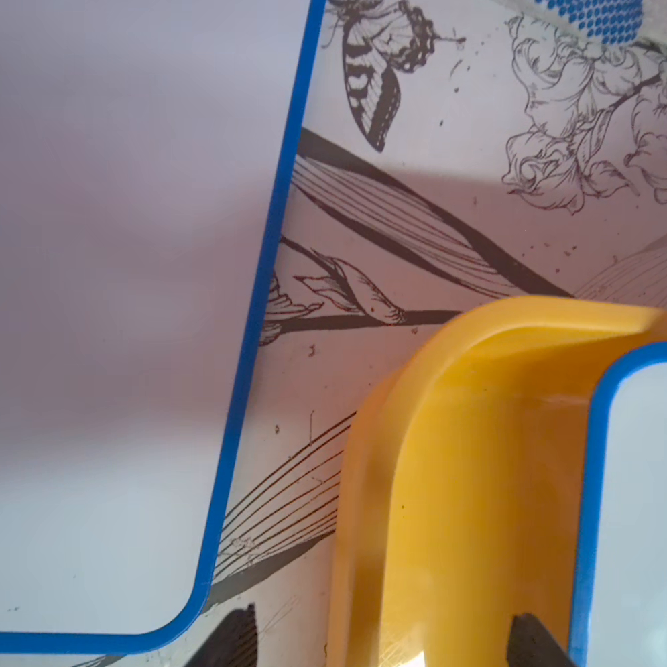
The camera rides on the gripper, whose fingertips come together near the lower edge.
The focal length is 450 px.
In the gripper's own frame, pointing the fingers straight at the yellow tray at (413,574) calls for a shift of 0.4 in to the right and 2.3 in down.
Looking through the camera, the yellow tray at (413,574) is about 7.2 in away.
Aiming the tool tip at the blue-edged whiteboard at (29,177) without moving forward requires 4.3 in to the left and 3.1 in up.
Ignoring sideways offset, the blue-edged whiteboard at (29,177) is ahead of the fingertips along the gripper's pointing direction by 3.5 in.
